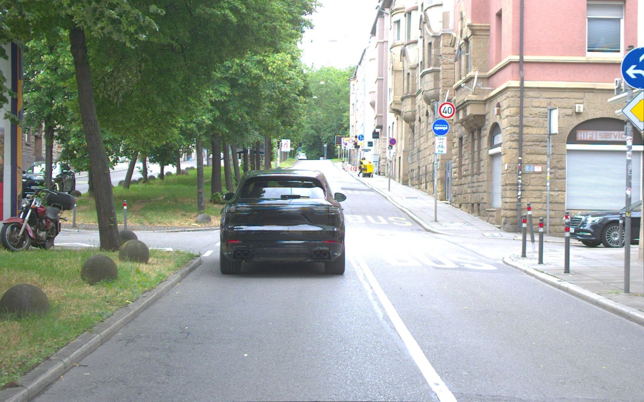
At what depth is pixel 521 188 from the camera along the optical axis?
36452 mm

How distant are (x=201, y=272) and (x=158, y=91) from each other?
4552 mm

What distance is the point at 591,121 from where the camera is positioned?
36.5 m

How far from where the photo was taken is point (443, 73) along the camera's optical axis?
5600cm

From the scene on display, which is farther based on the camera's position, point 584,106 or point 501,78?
point 501,78

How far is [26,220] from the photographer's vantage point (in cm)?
1975

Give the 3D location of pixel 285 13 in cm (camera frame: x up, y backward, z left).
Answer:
(337, -2126, 63)

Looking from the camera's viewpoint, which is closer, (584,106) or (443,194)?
(584,106)

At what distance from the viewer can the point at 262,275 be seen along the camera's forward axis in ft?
59.7

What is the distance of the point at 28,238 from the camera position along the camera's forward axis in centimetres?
1976

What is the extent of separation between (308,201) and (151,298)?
3.78m

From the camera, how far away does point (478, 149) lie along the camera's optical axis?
149 ft

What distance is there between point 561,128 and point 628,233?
730 cm

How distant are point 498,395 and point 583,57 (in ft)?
97.2

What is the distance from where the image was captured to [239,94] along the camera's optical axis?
35.7 meters

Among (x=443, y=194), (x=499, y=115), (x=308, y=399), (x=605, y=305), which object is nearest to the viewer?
(x=308, y=399)

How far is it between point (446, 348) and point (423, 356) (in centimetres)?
65

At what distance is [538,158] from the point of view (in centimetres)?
3641

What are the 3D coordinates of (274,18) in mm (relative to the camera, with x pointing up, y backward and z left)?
(3570, -23171, 918)

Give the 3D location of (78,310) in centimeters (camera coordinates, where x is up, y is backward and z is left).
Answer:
(-118, -1202, 252)

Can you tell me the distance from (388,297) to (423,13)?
55.2m

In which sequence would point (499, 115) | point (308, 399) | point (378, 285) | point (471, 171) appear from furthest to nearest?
point (471, 171) → point (499, 115) → point (378, 285) → point (308, 399)

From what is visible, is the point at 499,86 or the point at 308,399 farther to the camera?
the point at 499,86
